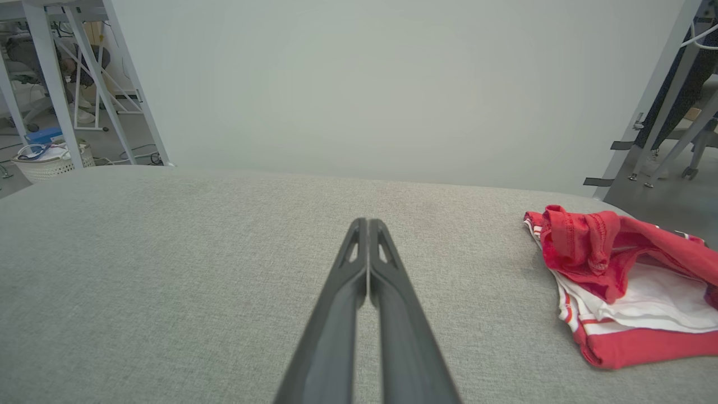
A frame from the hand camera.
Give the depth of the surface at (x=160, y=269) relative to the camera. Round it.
It's 28 centimeters away.

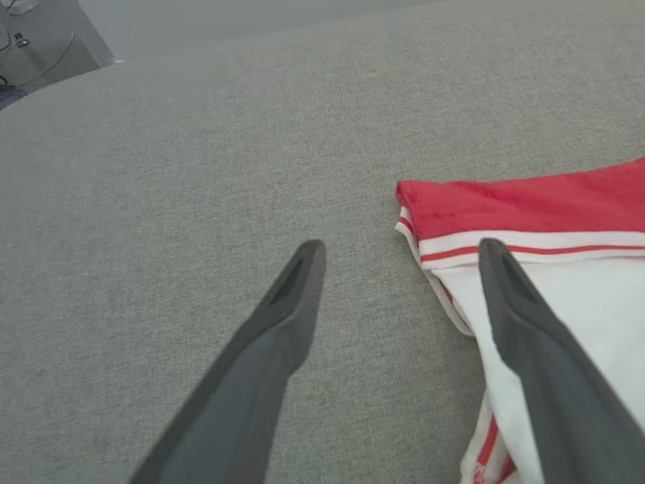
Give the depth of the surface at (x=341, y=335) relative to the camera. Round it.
It's 19 centimeters away.

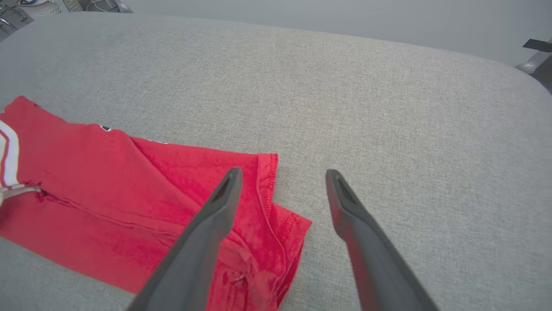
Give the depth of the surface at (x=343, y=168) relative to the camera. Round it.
It's 22 centimeters away.

